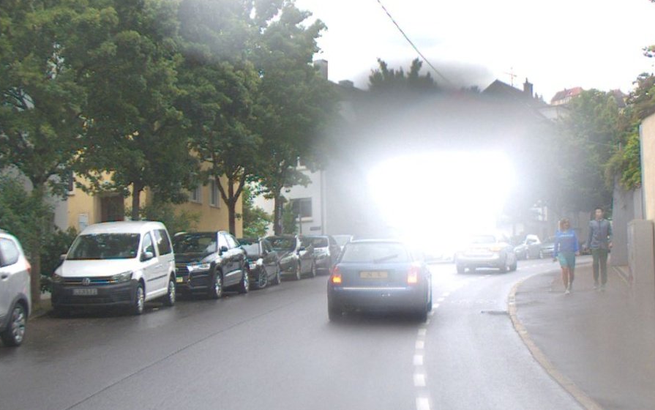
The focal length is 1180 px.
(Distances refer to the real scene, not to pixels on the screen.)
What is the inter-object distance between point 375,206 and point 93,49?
46332 mm

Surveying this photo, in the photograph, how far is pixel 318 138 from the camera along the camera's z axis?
136 feet

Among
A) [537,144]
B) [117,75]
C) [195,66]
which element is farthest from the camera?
[537,144]

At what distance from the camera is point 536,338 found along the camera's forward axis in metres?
17.2

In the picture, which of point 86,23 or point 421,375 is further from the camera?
point 86,23

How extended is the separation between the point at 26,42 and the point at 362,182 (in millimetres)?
41893

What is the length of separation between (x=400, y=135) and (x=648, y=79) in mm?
16752

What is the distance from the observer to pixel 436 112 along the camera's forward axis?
6492 cm

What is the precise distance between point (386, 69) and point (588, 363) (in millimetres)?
53673

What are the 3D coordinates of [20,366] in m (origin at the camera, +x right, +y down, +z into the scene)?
(-3.58, 1.79, 13.71)

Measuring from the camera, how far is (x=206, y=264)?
28320 millimetres

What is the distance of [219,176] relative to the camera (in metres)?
42.3

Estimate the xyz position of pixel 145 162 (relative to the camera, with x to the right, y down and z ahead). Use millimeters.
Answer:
(-4797, -1051, 31017)

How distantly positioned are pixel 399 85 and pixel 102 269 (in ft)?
140

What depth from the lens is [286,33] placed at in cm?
4232

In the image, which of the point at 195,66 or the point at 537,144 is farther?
the point at 537,144

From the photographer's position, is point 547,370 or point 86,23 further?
point 86,23

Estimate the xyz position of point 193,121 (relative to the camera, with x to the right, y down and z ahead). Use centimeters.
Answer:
(-355, -210, 3136)

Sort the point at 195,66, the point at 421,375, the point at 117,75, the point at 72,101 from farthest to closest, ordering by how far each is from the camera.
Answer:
the point at 195,66
the point at 117,75
the point at 72,101
the point at 421,375

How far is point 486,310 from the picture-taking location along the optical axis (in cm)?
2280

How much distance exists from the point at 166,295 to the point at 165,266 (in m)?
1.00

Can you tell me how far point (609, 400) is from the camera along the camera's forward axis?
10997 mm

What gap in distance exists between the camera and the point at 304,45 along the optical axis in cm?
4212
